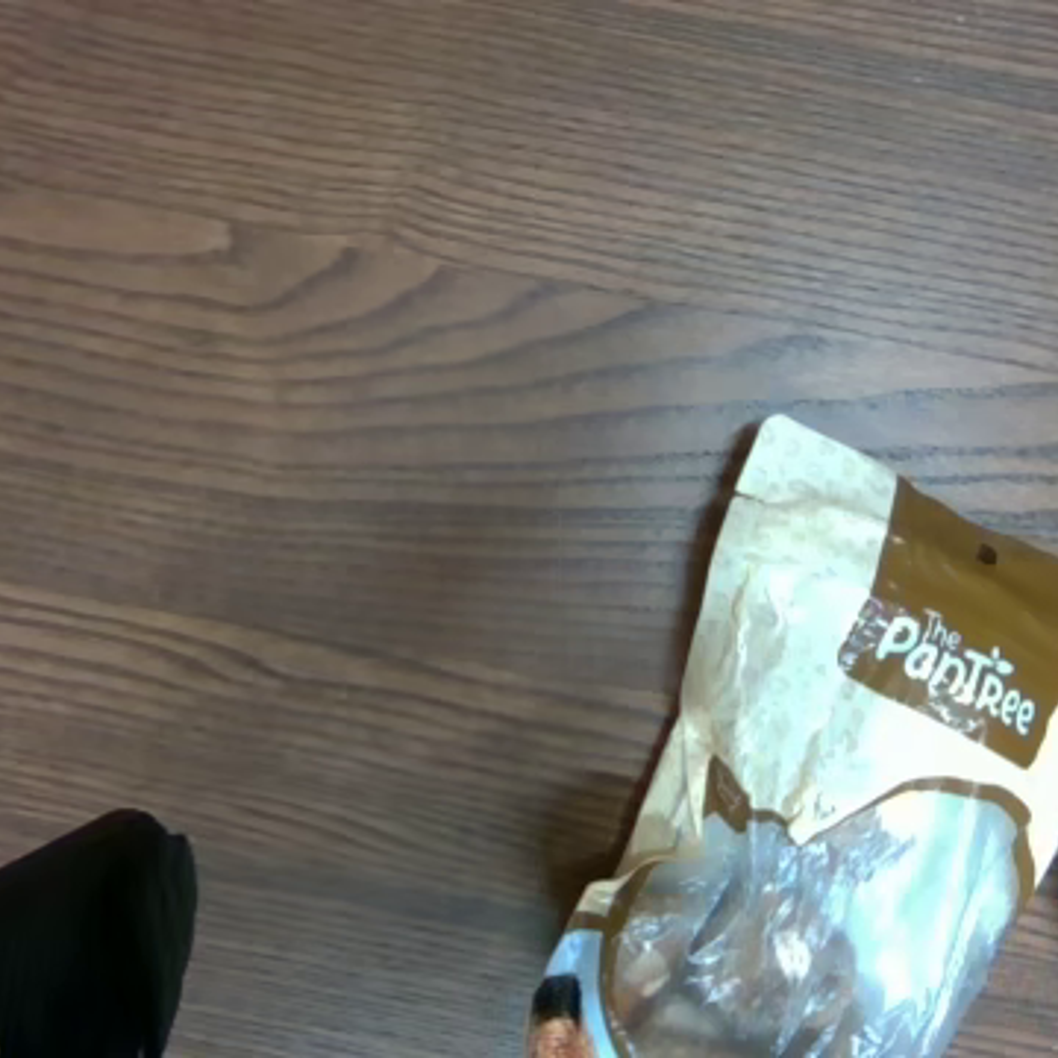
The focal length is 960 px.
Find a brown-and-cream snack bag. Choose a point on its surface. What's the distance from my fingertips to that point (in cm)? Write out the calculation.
Where the fingertips would meet: at (623, 869), depth ≈ 9.5 cm
Brown-and-cream snack bag: at (933, 680), depth ≈ 25.9 cm
Forward = object depth - fingertip depth = 25.9 - 9.5 = 16.4 cm
Right of the fingertips ≈ 8.2 cm
Down from the fingertips ≈ 0.7 cm
Total distance = sqrt(forward^2 + right^2 + down^2) = sqrt(16.4^2 + 8.2^2 + 0.7^2) = 18.3 cm
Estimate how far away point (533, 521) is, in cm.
29.6
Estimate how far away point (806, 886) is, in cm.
26.5
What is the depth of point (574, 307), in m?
0.295
